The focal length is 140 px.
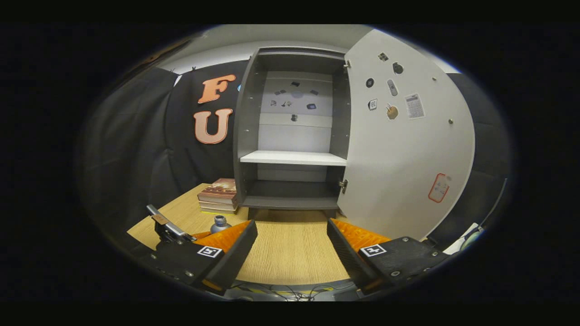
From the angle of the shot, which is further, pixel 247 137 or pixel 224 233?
pixel 247 137

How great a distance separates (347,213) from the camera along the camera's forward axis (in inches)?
17.20

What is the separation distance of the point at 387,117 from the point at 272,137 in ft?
2.028

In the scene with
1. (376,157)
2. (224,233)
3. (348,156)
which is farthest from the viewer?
(348,156)

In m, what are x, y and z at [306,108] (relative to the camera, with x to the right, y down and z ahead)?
(0.089, -0.417, 0.690)

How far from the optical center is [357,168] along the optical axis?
1.317ft

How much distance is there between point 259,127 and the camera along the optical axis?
0.715 meters

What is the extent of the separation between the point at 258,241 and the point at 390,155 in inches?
19.89

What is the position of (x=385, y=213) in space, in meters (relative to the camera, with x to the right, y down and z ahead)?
(0.222, 0.106, 0.243)

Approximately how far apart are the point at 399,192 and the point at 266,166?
704 mm

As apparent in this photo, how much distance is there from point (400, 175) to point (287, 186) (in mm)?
580

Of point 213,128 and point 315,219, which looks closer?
point 315,219

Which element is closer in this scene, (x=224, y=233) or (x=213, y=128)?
(x=224, y=233)

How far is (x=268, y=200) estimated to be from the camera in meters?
0.553

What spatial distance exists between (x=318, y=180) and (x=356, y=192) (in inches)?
17.64

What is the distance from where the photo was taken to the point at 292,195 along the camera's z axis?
0.619m

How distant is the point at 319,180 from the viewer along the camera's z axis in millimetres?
844

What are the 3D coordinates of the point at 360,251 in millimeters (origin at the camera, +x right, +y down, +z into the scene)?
(47, 60, 67)

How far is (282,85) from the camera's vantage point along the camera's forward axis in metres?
0.631

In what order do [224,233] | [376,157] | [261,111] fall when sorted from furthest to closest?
1. [261,111]
2. [376,157]
3. [224,233]

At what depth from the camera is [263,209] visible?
2.125 feet

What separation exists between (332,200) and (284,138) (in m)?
0.455

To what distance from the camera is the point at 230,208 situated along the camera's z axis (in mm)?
587
